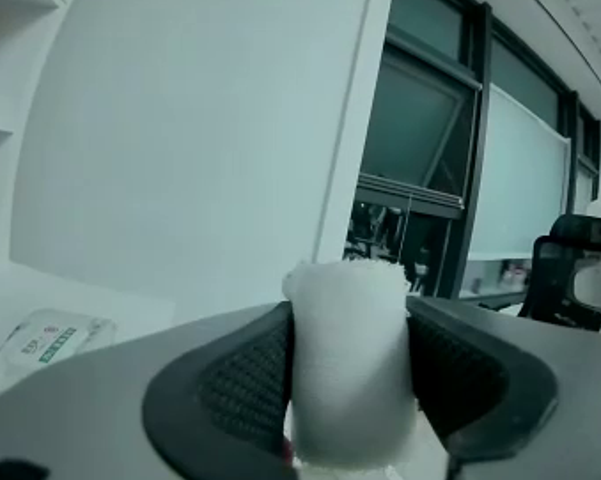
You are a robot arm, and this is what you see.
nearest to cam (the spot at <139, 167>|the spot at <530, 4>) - the spot at <139, 167>
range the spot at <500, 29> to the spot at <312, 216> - 200 centimeters
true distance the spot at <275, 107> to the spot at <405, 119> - 82 centimeters
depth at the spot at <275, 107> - 73 centimeters
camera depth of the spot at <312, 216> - 85 centimeters
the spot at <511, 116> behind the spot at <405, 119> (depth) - 18 centimeters
